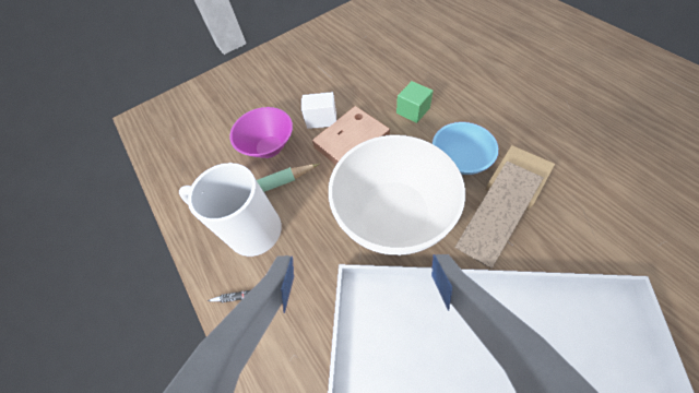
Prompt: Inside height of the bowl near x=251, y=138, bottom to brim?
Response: 35 millimetres.

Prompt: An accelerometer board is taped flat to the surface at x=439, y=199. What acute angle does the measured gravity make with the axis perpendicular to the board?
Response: 55°.

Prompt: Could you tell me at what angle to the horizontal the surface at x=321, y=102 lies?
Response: 2°.

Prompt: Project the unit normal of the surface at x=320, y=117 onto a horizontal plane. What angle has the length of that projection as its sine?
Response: 90°.

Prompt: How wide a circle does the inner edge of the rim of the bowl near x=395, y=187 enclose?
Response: 142 millimetres.

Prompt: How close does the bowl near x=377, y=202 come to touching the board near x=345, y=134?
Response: 23 millimetres.

